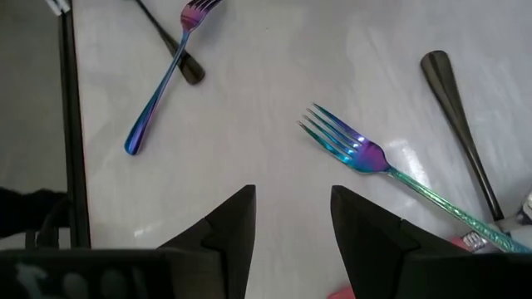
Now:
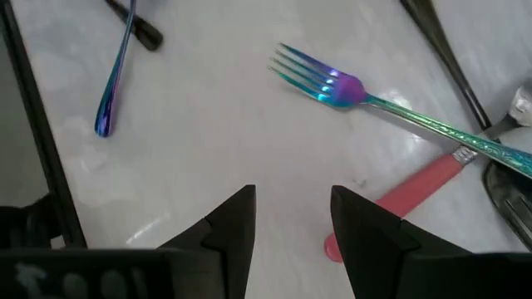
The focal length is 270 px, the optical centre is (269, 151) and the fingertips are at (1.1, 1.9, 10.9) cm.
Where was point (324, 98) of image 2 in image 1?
[347, 160]
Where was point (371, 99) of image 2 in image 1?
[390, 170]
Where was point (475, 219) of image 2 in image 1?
out of view
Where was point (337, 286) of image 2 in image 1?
out of view
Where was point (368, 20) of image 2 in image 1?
[398, 95]
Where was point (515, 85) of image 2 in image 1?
[530, 183]
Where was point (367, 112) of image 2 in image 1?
[386, 181]
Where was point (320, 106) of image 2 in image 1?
[341, 166]
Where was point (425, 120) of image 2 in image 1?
[439, 201]
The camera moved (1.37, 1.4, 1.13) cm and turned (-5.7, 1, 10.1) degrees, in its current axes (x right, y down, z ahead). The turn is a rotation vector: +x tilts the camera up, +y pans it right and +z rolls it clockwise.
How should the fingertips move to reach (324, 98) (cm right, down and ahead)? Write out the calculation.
Same point in image 1: (347, 160)
Lens distortion: small
With the camera's turn undone = (347, 160) rotated by (5.7, -1, -10.1) degrees = (340, 120)
Shift in y = 120 - 98 = 22 px
Pixels from centre = 120 - 151 = -31 px
Depth = (focal length * move down - pixels from centre * move ahead) / shift = (270 * 1.4 - (-31) * 1.13) / 22 = (378 - (-35.03)) / 22 = 413.03 / 22 = 18.8 cm
Right of the camera = (x - centre x) * depth / focal length = (324 - 269) * 18.8 / 270 = 3.8 cm
Down from the camera = (y - centre y) * depth / focal length = (98 - 151) * 18.8 / 270 = -3.7 cm
Offset = (right, down, depth) - fingertips = (3.8, -3.7, 18.8) - (1.1, 1.9, 10.9) = (2.7, -5.6, 7.9) cm
Is that point where the fingertips would close? no
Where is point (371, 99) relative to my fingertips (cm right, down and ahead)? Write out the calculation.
Same point in image 1: (390, 170)
Lens distortion: small
With the camera's turn undone = (390, 170) rotated by (5.7, -1, -10.1) degrees = (384, 122)
Shift in y = 122 - 99 = 23 px
Pixels from centre = 122 - 151 = -29 px
Depth = (focal length * move down - pixels from centre * move ahead) / shift = (270 * 1.4 - (-29) * 1.13) / 23 = (378 - (-32.77)) / 23 = 410.77 / 23 = 17.9 cm
Right of the camera = (x - centre x) * depth / focal length = (371 - 269) * 17.9 / 270 = 6.8 cm
Down from the camera = (y - centre y) * depth / focal length = (99 - 151) * 17.9 / 270 = -3.4 cm
Offset = (right, down, depth) - fingertips = (6.8, -3.4, 17.9) - (1.1, 1.9, 10.9) = (5.7, -5.3, 7.0) cm
Is that point where the fingertips would close? no
